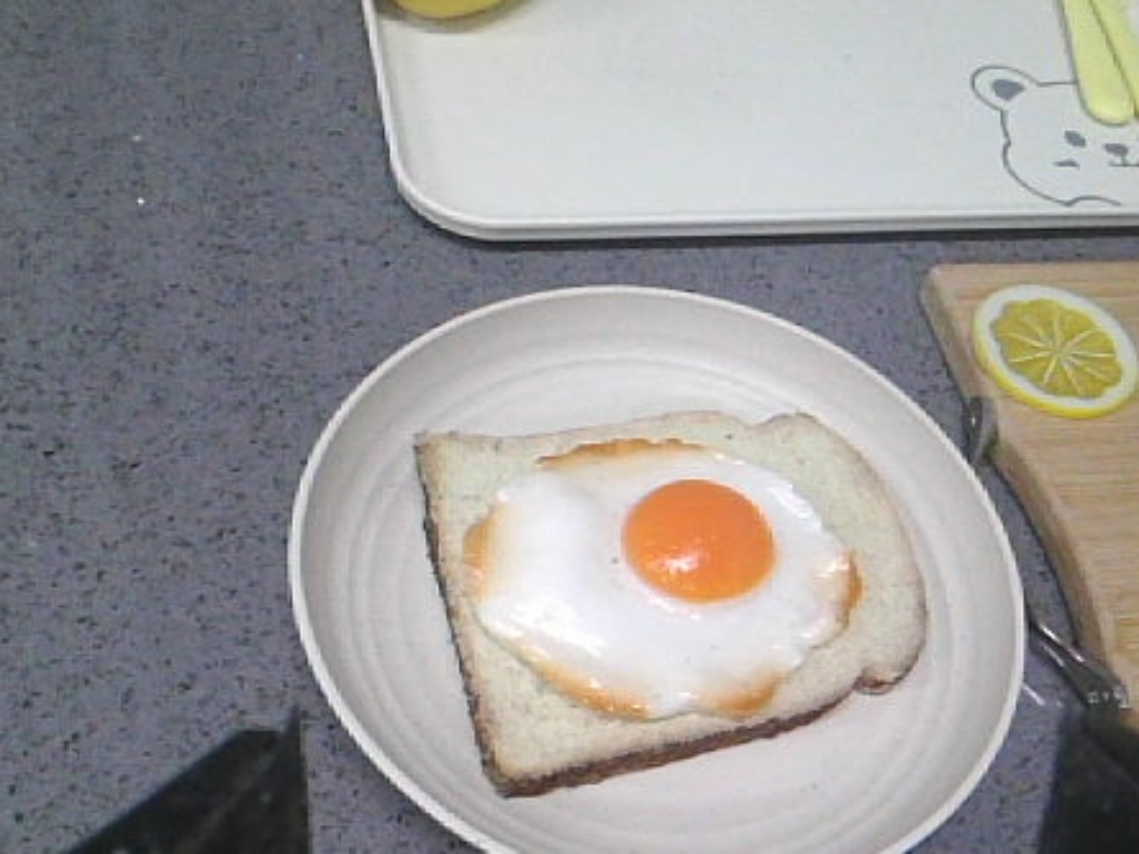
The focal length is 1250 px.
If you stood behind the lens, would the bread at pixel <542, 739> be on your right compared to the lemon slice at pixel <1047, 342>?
No
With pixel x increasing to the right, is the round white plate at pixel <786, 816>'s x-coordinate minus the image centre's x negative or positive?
Positive
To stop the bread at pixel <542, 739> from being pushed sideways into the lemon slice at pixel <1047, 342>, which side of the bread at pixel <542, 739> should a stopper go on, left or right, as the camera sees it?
Right
